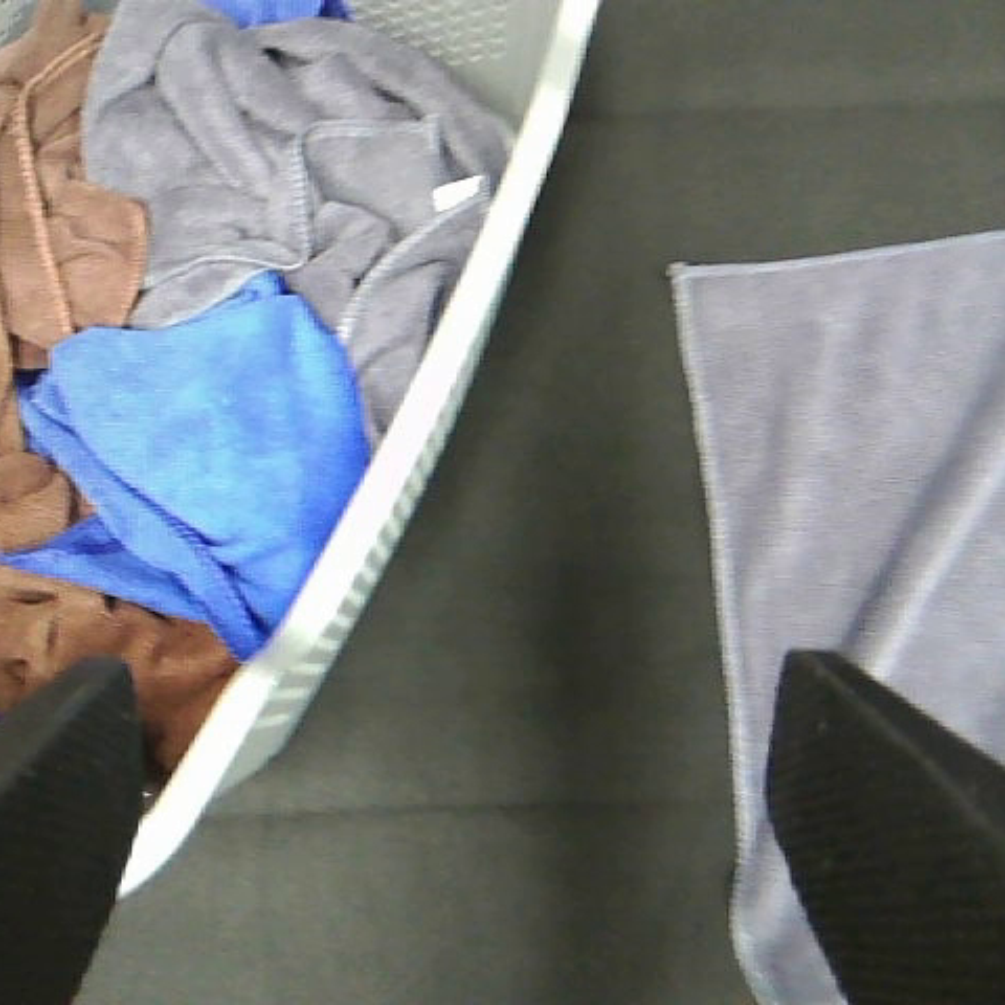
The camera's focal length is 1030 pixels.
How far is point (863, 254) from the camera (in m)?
0.492
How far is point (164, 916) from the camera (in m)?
0.433
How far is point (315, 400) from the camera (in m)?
0.409
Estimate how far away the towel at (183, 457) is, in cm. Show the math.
Actual size ≈ 13.7 cm
Edge pixels: (128, 597), (255, 278)
Size in pixels = √((255 − 128)² + (597 − 278)²) = 343 px
Distance from the camera = focal length × actual size / size in pixels = 1030 × 13.7 / 343 = 41.1 cm
